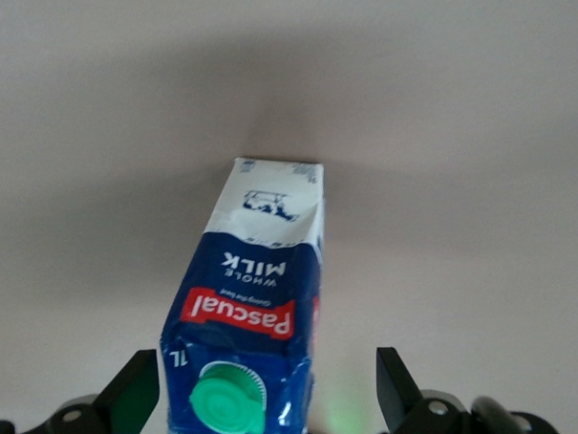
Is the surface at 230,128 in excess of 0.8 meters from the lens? Nope
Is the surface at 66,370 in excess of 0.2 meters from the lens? Yep
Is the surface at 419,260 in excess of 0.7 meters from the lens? Nope
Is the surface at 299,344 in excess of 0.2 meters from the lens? Nope
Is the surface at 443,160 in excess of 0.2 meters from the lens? Yep
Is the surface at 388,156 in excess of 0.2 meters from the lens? Yep
